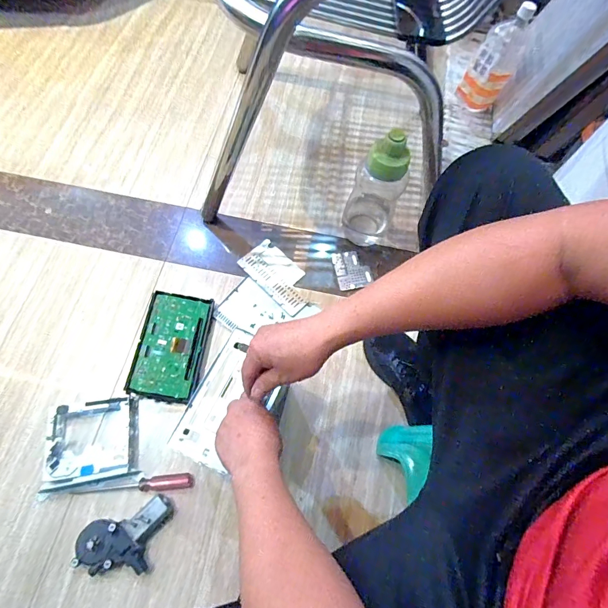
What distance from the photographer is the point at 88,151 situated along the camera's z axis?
3.070 ft

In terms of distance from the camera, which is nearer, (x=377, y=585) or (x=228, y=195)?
(x=377, y=585)

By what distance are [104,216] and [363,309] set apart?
29.65 inches

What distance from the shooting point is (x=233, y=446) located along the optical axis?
44.4cm

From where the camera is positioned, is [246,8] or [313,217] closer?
[246,8]

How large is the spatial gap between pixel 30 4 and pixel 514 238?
150.5cm

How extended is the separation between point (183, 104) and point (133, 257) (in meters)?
0.486

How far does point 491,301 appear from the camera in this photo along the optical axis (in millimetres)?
334

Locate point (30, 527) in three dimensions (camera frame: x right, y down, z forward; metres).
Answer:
(-0.455, 0.372, 0.613)

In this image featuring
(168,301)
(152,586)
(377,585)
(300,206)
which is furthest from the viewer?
(300,206)

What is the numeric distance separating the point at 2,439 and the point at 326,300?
25.89 inches

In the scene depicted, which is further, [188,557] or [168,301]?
[168,301]

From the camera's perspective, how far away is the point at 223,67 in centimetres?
109.3

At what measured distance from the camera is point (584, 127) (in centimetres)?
84.2

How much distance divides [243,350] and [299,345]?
0.749ft

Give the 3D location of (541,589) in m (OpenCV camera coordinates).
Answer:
(0.180, 0.216, 0.279)

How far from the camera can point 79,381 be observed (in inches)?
27.62

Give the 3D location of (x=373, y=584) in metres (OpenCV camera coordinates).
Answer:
(0.065, 0.261, 0.343)

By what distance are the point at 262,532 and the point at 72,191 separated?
35.38 inches

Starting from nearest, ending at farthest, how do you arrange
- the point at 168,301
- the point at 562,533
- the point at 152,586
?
1. the point at 562,533
2. the point at 152,586
3. the point at 168,301

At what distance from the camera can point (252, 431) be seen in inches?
17.26

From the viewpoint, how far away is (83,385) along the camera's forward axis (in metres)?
0.697

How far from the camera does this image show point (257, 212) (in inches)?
35.00
